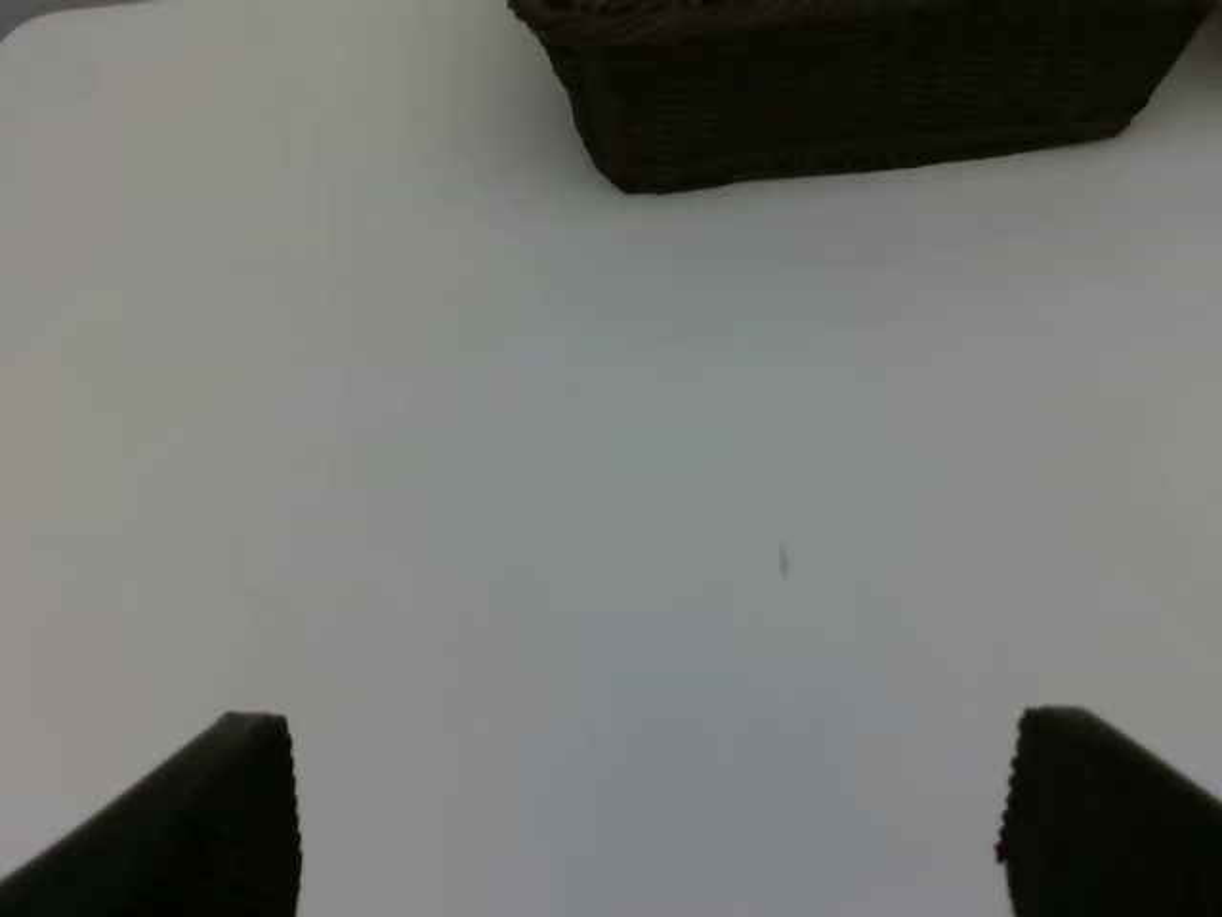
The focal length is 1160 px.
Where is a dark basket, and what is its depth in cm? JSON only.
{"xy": [860, 98], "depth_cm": 46.0}
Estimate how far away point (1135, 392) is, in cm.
43.5
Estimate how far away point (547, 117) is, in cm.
52.8
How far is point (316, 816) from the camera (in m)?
0.349
